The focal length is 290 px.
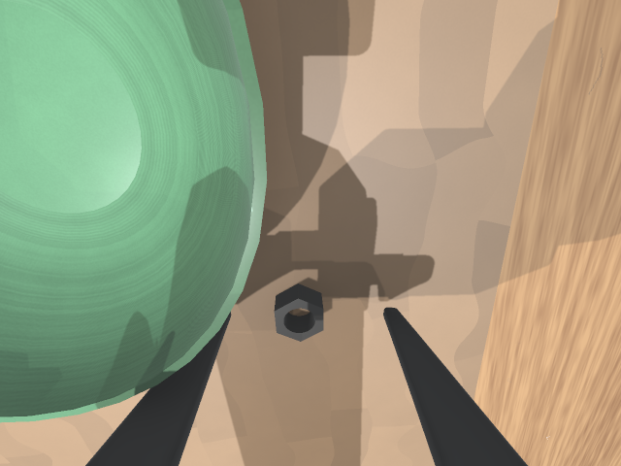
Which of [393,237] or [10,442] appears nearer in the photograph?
[393,237]

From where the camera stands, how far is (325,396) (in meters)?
0.20

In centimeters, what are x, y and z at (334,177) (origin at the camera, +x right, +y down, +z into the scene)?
(1.1, -2.6, 13.4)

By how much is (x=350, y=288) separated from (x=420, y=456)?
18.3cm

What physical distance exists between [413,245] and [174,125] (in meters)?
0.12

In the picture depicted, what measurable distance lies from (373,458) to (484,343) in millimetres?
139

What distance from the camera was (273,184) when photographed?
13.4cm

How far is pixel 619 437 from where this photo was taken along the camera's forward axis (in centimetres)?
23.7

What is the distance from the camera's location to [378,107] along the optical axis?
0.401 ft

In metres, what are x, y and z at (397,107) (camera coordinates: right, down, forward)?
(0.037, -0.054, 0.122)

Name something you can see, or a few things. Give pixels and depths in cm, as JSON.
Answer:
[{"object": "nut", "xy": [299, 322], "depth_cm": 16.3}]

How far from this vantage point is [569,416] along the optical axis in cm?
22.2

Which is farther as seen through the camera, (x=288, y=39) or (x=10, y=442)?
(x=10, y=442)

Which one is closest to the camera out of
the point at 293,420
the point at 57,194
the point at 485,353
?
the point at 57,194

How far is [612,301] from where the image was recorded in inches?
6.86

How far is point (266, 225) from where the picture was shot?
0.14m

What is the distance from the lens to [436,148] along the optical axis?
130mm

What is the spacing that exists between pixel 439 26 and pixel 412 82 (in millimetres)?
20
